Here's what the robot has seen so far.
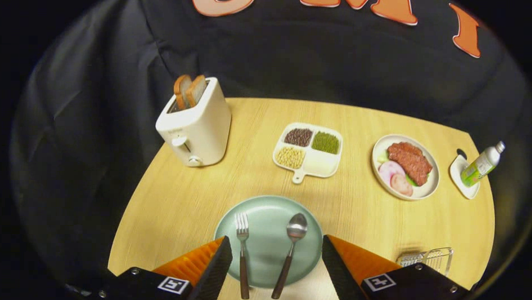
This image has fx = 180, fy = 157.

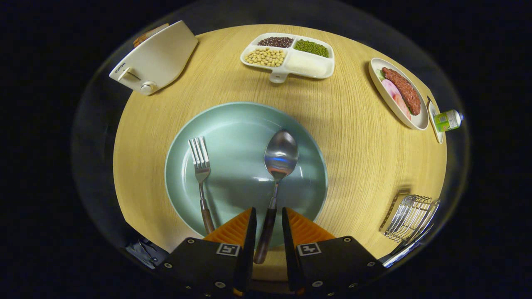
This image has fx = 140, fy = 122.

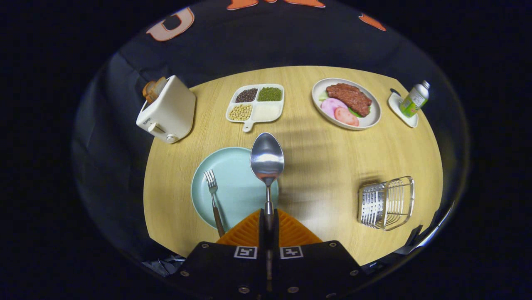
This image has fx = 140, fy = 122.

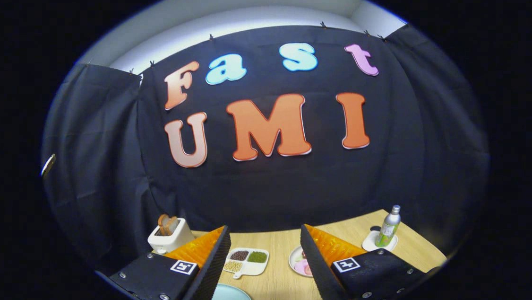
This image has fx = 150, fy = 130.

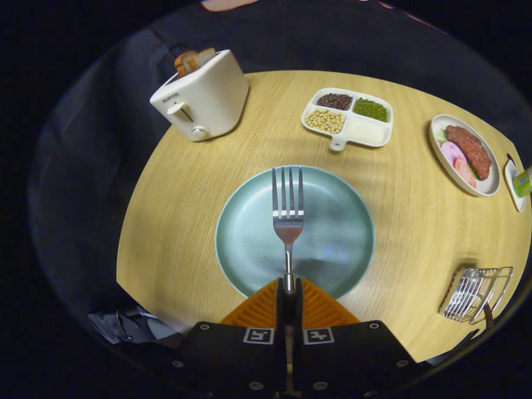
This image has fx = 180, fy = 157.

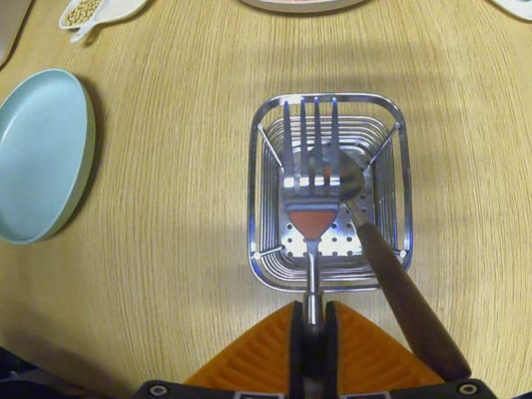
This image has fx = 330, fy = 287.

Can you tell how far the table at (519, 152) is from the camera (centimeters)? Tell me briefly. Maybe 21.5cm.
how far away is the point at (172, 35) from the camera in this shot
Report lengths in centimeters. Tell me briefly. Around 30.0cm.
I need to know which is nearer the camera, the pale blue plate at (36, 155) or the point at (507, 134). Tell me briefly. The nearer one is the point at (507, 134).
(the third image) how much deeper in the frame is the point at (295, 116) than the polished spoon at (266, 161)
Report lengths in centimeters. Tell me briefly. The point at (295, 116) is 18.3cm farther back.
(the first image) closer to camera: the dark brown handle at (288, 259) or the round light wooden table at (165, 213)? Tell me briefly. The closer one is the dark brown handle.
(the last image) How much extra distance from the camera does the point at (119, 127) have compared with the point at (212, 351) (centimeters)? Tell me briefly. Something like 4.1cm.
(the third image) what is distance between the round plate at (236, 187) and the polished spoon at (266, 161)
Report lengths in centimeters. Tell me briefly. 16.7cm
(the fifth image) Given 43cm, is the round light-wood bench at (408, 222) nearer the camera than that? Yes.
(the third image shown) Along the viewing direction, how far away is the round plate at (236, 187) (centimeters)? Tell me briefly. Estimated at 29.0cm.
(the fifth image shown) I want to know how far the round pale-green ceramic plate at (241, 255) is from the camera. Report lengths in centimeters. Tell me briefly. 23.7cm, roughly.
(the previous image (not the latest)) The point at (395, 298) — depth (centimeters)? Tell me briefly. Its depth is about 16.8cm.
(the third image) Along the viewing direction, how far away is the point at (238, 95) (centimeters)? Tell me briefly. Maybe 40.4cm.
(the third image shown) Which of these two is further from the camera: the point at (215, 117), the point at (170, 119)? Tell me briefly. Farther: the point at (215, 117)
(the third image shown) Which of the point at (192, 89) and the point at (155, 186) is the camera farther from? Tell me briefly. The point at (192, 89) lies farther out.
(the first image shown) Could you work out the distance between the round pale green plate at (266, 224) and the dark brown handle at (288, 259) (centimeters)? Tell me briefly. 9.2cm or so.
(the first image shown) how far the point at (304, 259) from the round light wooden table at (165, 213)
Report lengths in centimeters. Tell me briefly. Best guess: 34.4cm.
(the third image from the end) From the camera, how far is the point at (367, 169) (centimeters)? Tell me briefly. 67.0cm, roughly.
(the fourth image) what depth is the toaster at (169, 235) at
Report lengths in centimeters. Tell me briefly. It's about 38.1cm away.
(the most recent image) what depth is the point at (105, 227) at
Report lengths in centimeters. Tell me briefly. Depth: 28.9cm.
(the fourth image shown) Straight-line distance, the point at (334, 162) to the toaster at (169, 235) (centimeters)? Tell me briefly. Somewhere around 77.5cm.
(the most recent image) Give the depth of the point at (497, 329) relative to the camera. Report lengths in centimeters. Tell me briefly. Roughly 20.6cm from the viewpoint.
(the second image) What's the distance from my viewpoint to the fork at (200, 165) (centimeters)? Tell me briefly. I'd say 16.6cm.
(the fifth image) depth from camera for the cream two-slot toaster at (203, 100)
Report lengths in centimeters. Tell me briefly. It's roughly 24.5cm from the lens.
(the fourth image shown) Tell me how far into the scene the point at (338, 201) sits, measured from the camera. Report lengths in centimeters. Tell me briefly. Its depth is about 69.7cm.
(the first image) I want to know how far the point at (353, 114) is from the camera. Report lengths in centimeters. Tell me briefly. 56.0cm from the camera.
